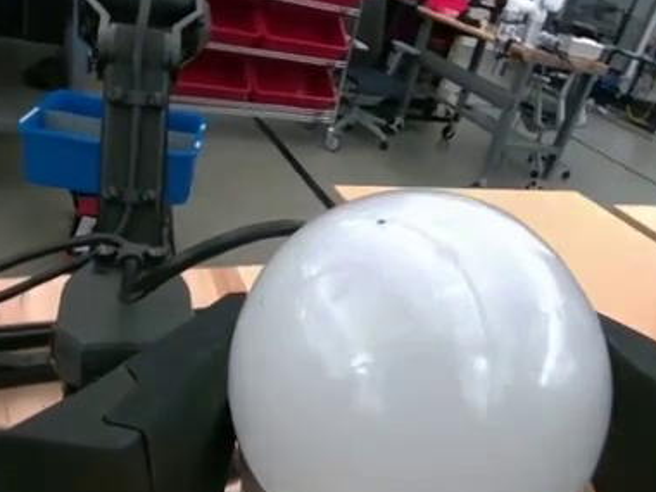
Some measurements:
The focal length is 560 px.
Prompt: what depth is the spot at pixel <551, 161> at
a. 1682 mm
b. 3593 mm
c. 1151 mm
d. 2458 mm
Response: b. 3593 mm

Prompt: Along the viewing direction, how far away is the spot at pixel <325, 449>?
a. 72 mm
b. 21 mm
c. 31 mm
d. 48 mm
Response: a. 72 mm

Prompt: Camera distance of the spot at pixel <204, 327>?
a. 88 mm
b. 49 mm
c. 28 mm
d. 16 mm
Response: a. 88 mm

Prompt: Depth check: which is nearer the camera, the lightbulb seen at <416, 368> or the spot at pixel <544, 233>?
a. the spot at pixel <544, 233>
b. the lightbulb seen at <416, 368>
Response: b. the lightbulb seen at <416, 368>

Prompt: Which of the spot at pixel <549, 484> and the spot at pixel <323, 170> is at the front, depth-wise?
a. the spot at pixel <323, 170>
b. the spot at pixel <549, 484>
Response: b. the spot at pixel <549, 484>

Prompt: Checking: how far is the spot at pixel <259, 197> from my camera right now?
a. 1848 mm
b. 2659 mm
Response: b. 2659 mm

Prompt: Estimate the distance that separates the spot at pixel <323, 170> and the spot at pixel <204, 327>.
a. 5437 mm
b. 2901 mm
Response: b. 2901 mm

